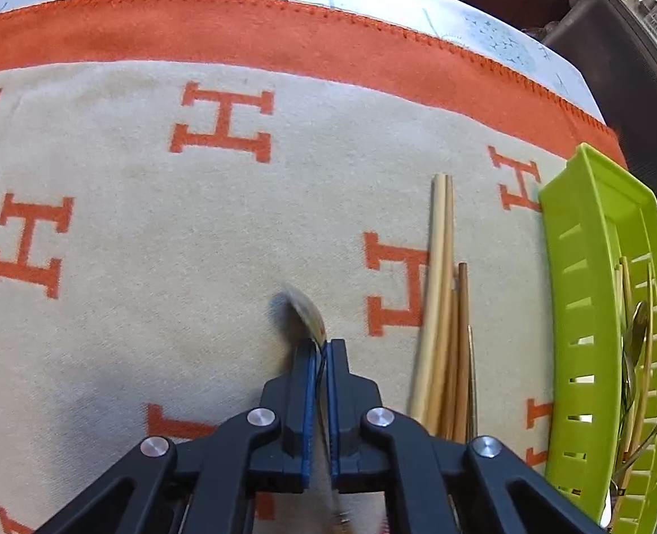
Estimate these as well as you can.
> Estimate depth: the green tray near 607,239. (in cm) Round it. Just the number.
13
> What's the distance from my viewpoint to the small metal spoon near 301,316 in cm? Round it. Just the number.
13
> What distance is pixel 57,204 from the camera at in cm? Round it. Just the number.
12
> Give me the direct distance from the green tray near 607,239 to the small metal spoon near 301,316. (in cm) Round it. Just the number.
15
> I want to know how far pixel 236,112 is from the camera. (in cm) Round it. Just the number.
15
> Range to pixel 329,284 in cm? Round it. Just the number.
14
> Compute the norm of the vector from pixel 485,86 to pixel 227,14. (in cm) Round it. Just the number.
18
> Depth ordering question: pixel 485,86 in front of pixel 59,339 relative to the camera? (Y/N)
N
